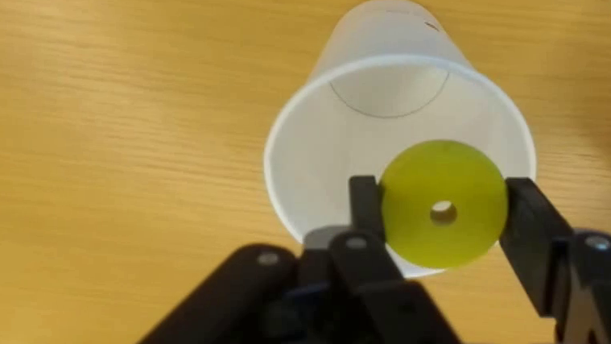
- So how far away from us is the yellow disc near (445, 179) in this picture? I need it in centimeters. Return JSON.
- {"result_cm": 16.0}
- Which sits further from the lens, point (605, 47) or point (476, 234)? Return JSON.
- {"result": "point (605, 47)"}
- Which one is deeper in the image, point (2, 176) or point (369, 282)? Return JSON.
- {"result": "point (2, 176)"}
